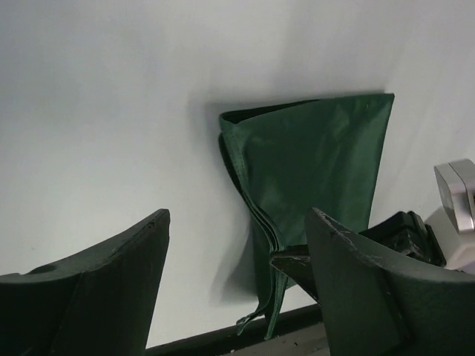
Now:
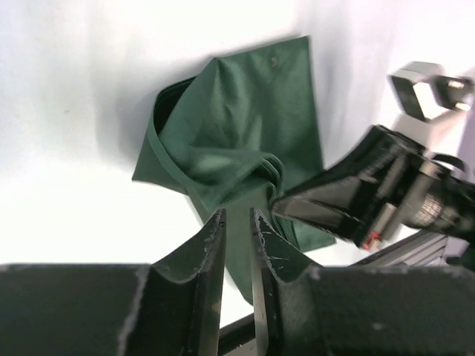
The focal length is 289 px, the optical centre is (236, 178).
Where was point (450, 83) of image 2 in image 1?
out of view
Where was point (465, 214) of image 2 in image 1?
out of view
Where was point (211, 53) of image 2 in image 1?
[335, 92]
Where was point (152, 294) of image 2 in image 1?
on the gripper
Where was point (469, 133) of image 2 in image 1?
out of view
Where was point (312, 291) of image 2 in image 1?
on the gripper
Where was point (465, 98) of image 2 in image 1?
out of view
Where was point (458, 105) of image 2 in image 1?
out of view
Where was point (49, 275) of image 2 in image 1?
on the gripper
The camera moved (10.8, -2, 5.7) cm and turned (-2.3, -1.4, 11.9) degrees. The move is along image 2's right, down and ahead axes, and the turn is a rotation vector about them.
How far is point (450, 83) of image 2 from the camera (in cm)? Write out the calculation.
In image 1: out of view, so can't triangulate
Depth by eye ~ 20.9 cm
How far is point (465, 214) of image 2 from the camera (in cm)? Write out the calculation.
In image 1: out of view, so can't triangulate
Depth by eye ~ 24.5 cm
